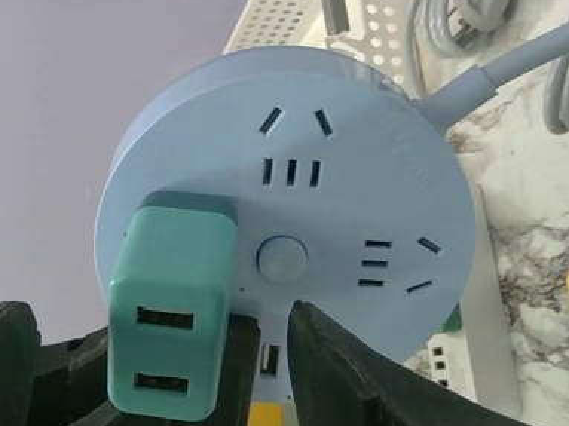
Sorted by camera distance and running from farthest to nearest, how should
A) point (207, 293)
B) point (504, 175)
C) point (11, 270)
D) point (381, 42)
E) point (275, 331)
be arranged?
1. point (11, 270)
2. point (381, 42)
3. point (504, 175)
4. point (275, 331)
5. point (207, 293)

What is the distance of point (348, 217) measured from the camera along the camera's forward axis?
17.8 cm

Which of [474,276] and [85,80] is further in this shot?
[85,80]

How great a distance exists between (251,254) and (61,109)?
0.623 metres

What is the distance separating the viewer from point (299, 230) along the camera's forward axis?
17.9 cm

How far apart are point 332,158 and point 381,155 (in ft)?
0.041

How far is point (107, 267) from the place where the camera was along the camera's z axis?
0.180 meters

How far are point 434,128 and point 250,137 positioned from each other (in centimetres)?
4.7

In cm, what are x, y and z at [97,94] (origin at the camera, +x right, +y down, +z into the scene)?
(-22.3, -14.2, 74.8)

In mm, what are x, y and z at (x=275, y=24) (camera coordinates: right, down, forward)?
(-12, -207, 721)

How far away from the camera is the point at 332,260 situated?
184mm

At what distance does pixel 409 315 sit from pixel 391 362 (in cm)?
9.1

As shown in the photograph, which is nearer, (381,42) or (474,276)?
(474,276)

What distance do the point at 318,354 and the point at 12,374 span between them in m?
0.060

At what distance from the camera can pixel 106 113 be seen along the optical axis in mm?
750

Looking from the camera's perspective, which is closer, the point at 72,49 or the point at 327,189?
the point at 327,189

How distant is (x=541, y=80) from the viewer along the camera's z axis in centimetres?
41.4

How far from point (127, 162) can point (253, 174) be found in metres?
0.034

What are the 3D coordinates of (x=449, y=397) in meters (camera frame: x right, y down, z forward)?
(0.023, 0.026, 0.094)

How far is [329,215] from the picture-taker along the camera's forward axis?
178mm

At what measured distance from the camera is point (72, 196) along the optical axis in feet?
2.404

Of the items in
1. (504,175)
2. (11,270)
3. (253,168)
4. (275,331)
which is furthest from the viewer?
(11,270)

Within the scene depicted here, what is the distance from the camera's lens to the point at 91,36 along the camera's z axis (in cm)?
74.9
